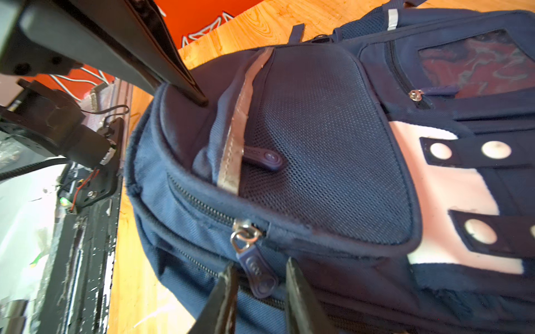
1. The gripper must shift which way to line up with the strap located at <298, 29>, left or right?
For the strap located at <298, 29>, it's right.
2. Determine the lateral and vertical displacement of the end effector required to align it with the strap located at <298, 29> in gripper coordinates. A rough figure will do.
You'd move 8 cm right and 14 cm up.
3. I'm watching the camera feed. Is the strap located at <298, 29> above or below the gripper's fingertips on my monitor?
The strap located at <298, 29> appears above the gripper's fingertips in the photo.
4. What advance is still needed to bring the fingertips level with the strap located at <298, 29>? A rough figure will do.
About 42 cm along the axis.
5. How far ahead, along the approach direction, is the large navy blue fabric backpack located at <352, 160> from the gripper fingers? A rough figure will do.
4 cm in the pointing direction.
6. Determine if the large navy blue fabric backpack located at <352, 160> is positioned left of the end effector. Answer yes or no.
No.
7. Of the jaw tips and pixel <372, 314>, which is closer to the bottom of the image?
Pixel <372, 314> is closer to the bottom edge than the jaw tips.
